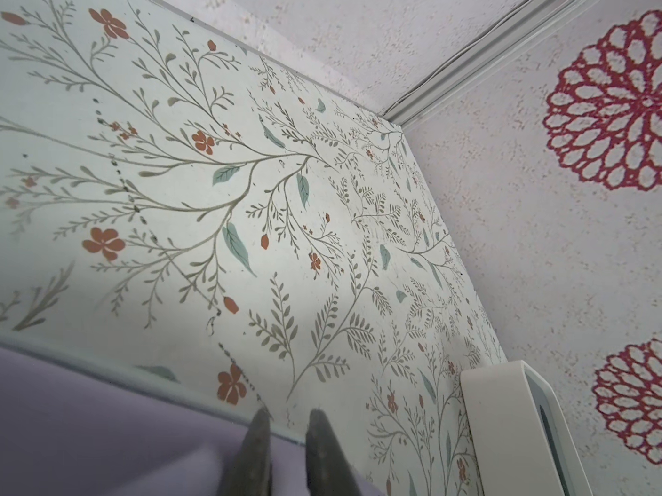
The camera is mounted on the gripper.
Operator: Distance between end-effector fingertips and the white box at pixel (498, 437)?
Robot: 11.2 inches
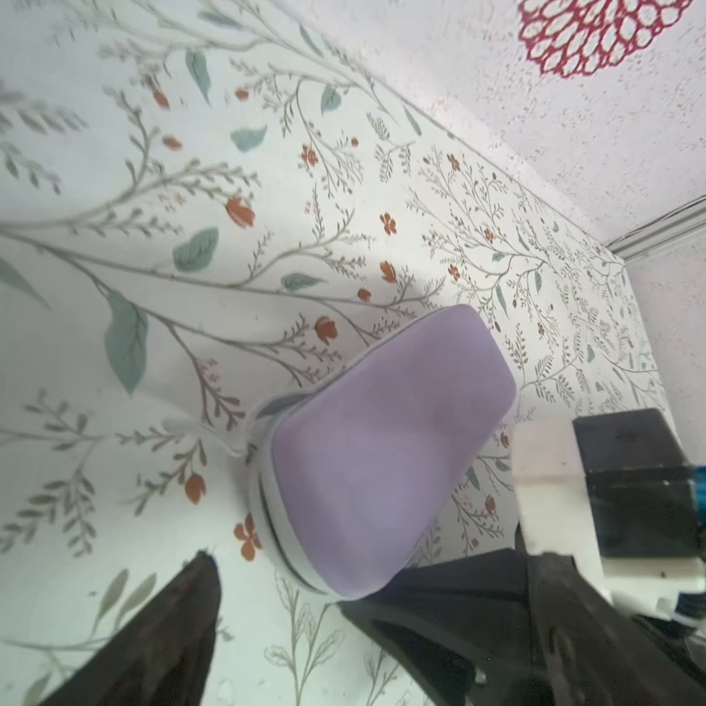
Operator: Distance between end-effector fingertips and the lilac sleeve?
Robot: 2.7 inches
